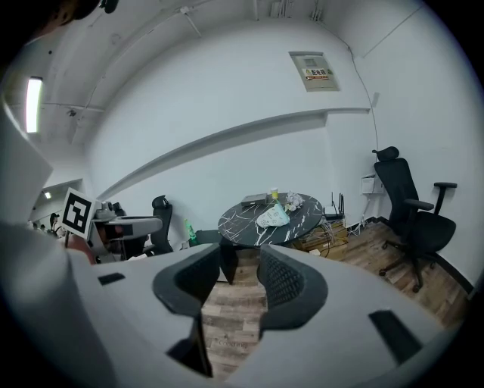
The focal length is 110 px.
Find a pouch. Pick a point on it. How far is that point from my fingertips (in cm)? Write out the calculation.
Where the fingertips would meet: at (234, 245), depth ≈ 10.7 cm
Pouch: at (273, 217), depth ≈ 64.4 cm
Ahead = object depth - fingertip depth = 64.4 - 10.7 = 53.7 cm
Right of the fingertips ≈ 19.0 cm
Down from the fingertips ≈ 9.7 cm
Straight-line distance = √(ahead² + right² + down²) = √(53.7² + 19.0² + 9.7²) = 57.8 cm
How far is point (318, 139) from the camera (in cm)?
105.4
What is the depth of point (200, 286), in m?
0.08
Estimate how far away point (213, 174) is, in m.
1.28
